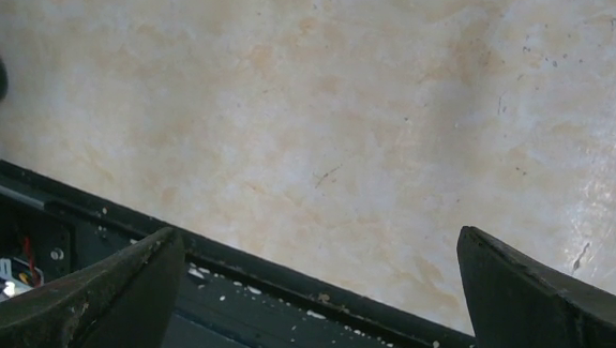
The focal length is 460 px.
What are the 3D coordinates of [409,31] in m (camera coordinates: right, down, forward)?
(0.072, -0.101, 0.324)

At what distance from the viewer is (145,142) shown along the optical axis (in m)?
0.451

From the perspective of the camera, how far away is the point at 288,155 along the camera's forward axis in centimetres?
39.0

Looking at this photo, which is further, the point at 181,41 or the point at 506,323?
the point at 181,41

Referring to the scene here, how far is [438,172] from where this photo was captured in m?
0.341

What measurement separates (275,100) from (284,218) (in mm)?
103

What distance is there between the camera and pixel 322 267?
1.327 ft

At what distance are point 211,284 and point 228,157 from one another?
132 millimetres

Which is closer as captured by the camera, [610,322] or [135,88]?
[610,322]

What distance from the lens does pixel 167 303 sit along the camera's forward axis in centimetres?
13.7

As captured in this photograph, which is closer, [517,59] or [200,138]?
[517,59]

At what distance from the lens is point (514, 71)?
303mm

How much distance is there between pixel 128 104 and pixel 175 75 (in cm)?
6.5

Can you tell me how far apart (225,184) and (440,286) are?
0.206 meters

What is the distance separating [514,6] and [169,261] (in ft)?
0.889

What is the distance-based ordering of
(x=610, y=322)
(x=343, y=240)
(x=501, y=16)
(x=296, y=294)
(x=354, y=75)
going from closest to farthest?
(x=610, y=322) < (x=501, y=16) < (x=354, y=75) < (x=343, y=240) < (x=296, y=294)

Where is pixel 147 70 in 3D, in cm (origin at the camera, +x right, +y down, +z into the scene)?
(-14.6, -9.5, 42.8)

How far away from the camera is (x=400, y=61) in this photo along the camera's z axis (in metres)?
0.333

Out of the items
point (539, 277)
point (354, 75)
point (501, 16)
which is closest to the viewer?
point (539, 277)

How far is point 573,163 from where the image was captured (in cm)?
30.2

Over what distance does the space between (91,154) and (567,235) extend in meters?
0.442

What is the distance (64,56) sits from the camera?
46.5cm

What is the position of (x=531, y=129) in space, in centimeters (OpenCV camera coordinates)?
(15.3, -3.1, 30.8)
